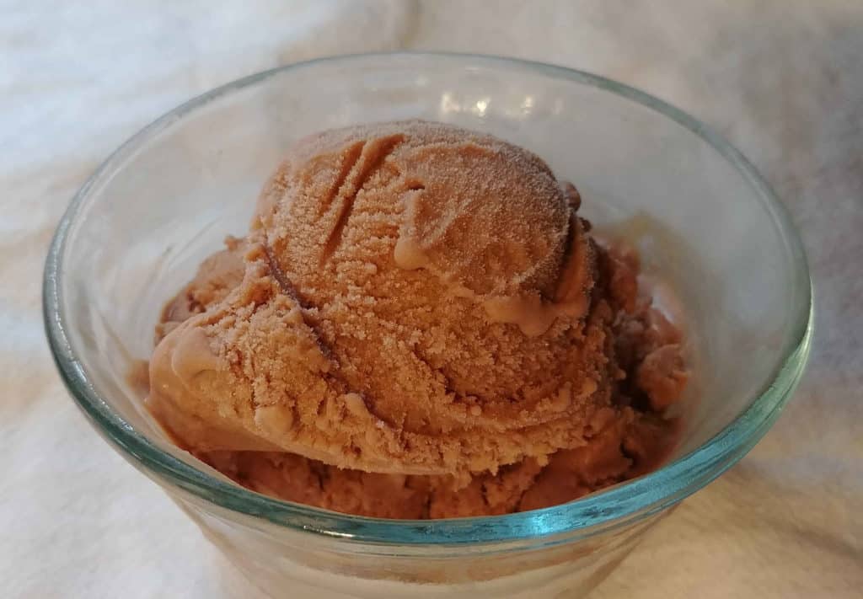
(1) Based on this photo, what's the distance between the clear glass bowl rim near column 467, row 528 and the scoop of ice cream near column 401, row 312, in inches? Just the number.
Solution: 1.5
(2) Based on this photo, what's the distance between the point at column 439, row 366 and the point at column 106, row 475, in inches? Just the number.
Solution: 2.7
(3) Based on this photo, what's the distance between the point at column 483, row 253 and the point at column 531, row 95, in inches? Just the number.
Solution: 2.4
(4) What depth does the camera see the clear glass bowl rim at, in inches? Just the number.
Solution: 5.6
